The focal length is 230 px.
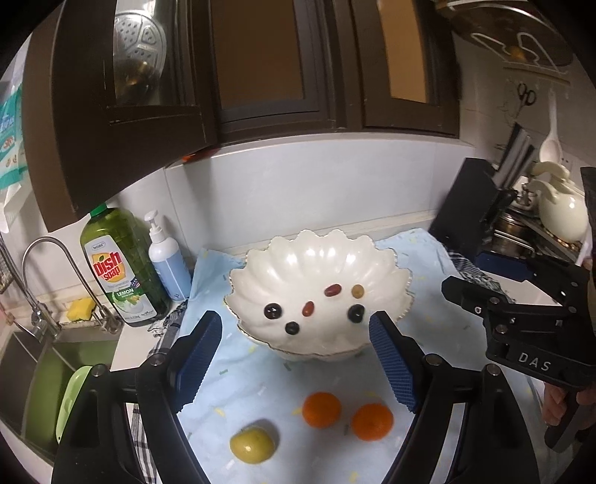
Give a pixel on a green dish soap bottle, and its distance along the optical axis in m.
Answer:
(119,268), 0.293 m

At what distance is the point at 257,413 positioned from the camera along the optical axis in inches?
9.09

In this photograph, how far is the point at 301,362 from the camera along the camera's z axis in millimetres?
292

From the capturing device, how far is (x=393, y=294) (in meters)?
0.33

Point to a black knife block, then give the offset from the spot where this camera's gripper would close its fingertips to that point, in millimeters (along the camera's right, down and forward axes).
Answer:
[469, 216], offset (370, -112, 247)

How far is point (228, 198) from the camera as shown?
0.40m

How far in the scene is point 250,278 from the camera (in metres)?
0.39

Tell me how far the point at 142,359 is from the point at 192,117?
1.304ft

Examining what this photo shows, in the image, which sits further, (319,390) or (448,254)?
(448,254)

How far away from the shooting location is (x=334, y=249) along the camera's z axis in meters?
0.45

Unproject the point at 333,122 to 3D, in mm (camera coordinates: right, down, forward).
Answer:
(91, -314, 483)

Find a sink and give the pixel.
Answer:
(34, 372)

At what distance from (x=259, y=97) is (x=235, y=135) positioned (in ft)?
0.37

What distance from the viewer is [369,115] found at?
43.2cm

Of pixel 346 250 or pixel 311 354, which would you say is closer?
pixel 311 354

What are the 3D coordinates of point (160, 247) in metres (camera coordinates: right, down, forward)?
(-0.234, -0.009, 0.348)

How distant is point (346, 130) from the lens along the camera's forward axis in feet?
1.46

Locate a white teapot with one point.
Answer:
(559, 220)

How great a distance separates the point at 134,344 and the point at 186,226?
252 mm

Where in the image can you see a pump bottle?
(168, 264)

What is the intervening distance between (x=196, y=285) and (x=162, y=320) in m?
0.10

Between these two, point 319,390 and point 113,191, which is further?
point 319,390

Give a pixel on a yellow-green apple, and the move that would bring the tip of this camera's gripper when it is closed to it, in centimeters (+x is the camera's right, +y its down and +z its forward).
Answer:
[252,445], offset (-4.2, 15.7, 3.5)
